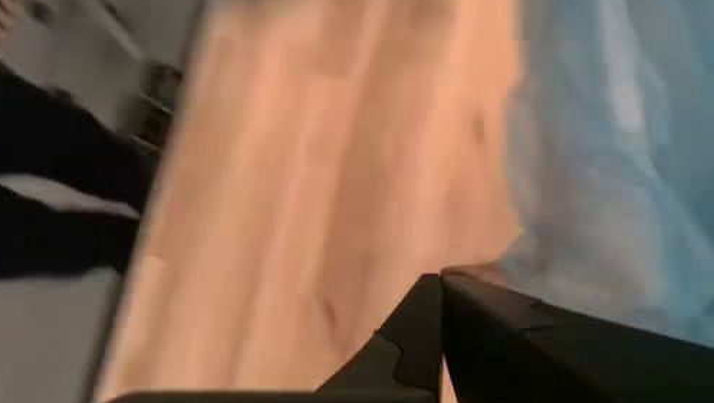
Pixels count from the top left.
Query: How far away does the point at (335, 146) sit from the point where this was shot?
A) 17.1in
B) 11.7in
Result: A
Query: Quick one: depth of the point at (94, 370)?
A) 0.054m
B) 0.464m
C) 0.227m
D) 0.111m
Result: B
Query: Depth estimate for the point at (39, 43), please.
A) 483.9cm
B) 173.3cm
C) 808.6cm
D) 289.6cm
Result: B
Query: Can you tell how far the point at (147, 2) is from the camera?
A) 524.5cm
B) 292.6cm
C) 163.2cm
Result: C
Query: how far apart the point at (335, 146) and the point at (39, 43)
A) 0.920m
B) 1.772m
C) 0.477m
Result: B
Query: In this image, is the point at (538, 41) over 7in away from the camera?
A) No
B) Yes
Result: B
